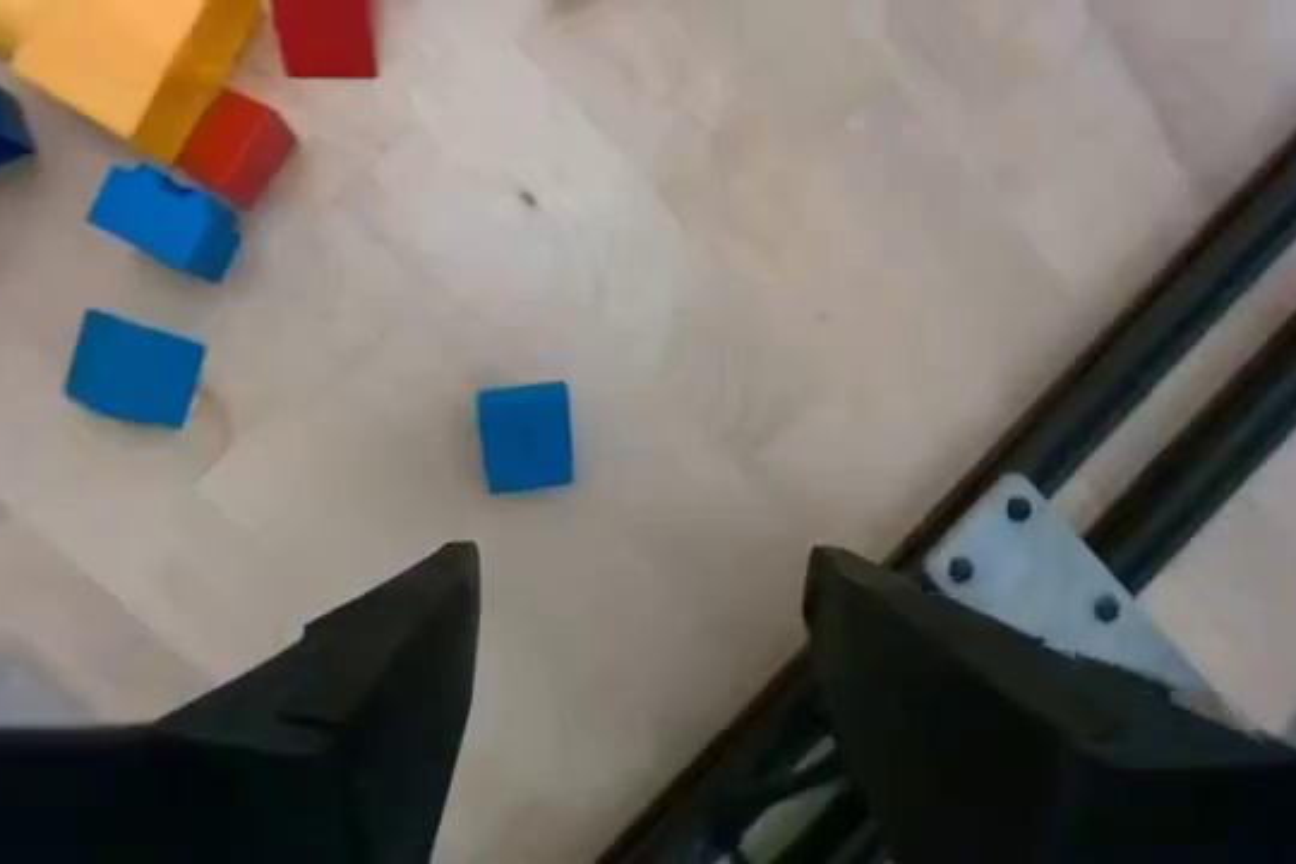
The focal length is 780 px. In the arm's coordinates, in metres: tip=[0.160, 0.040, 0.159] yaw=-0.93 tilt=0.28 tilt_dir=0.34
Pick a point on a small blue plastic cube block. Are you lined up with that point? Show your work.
Small blue plastic cube block: at (524, 438)
Going straight down, the gripper lands at: (567, 441)
Error right in the image ≈ -0.015 m
Error up in the image ≈ 0.001 m
Image right, in the arm's axes = (cos(yaw), sin(yaw)) = (cos(-0.93), sin(-0.93)) = (0.598, -0.802)
Image up, in the arm's axes = (-sin(yaw), cos(yaw)) = (0.802, 0.598)
Move = error right × image right + error up × image up = -0.015 × (0.598, -0.802) + 0.001 × (0.802, 0.598) = (-0.008, 0.013) m
New position = tip + move = (0.160, 0.040) + (-0.008, 0.013) = (0.152, 0.053) m
Length of the move = √((-0.008)² + 0.013²) = 0.015 m
Lined up (within 0.02 m)? 0.015 < 0.02, so yes
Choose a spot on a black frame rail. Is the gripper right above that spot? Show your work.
Black frame rail: at (1153, 457)
Going straight down, the gripper lands at: (567, 441)
Error right in the image ≈ 0.239 m
Error up in the image ≈ -0.010 m
Image right, in the arm's axes = (cos(yaw), sin(yaw)) = (cos(-0.93), sin(-0.93)) = (0.598, -0.802)
Image up, in the arm's axes = (-sin(yaw), cos(yaw)) = (0.802, 0.598)
Move = error right × image right + error up × image up = 0.239 × (0.598, -0.802) + (-0.010) × (0.802, 0.598) = (0.135, -0.198) m
New position = tip + move = (0.160, 0.040) + (0.135, -0.198) = (0.295, -0.158) m
Length of the move = √(0.135² + (-0.198)²) = 0.240 m
Lined up (within 0.02 m)? 0.240 ≥ 0.02, so no
